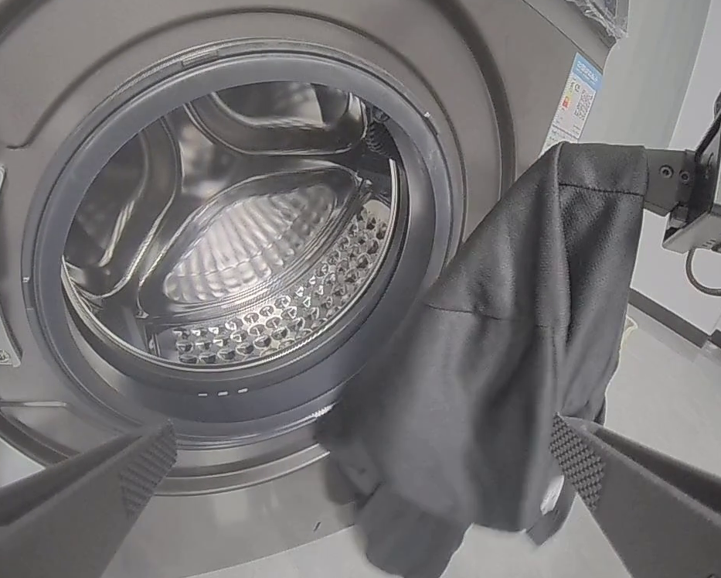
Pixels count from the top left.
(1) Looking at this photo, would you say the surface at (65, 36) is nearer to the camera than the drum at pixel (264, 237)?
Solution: Yep
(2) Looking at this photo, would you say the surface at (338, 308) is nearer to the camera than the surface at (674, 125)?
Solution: Yep
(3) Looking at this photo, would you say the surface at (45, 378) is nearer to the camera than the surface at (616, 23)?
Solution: Yep
